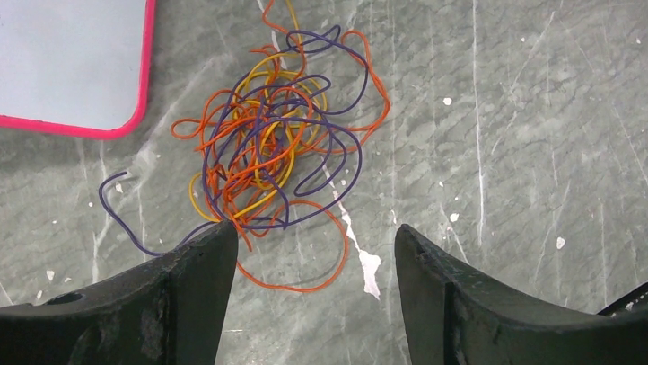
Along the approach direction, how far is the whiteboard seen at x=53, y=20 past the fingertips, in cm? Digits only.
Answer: 11.5
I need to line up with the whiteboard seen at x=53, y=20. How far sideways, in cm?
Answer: left: 14.4
